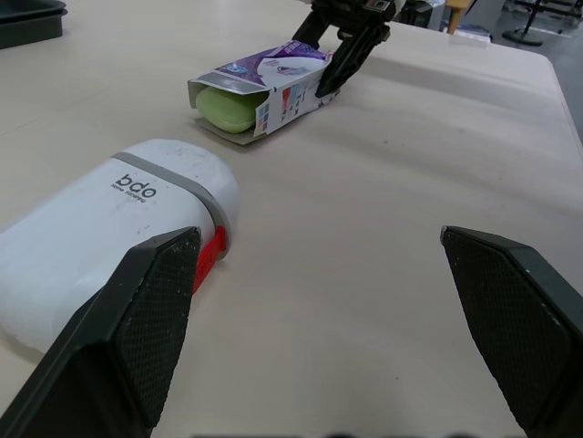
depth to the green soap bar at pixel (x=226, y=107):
264 mm
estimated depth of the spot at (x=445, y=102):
389 mm
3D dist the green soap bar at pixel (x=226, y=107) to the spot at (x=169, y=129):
51 mm
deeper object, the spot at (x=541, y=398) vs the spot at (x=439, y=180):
The spot at (x=439, y=180)
